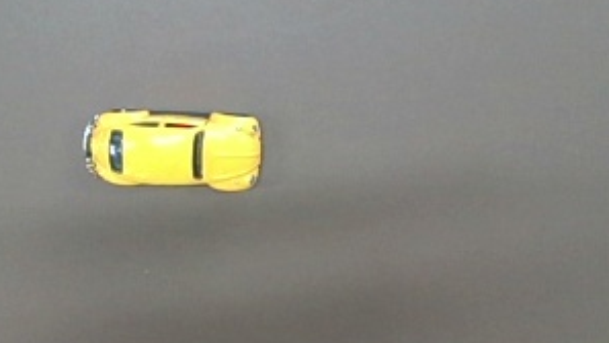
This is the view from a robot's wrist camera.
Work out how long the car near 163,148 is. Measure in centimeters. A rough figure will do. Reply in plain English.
The span of the car near 163,148 along its longest direction is 11 centimetres.

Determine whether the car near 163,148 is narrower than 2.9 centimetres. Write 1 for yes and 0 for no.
0

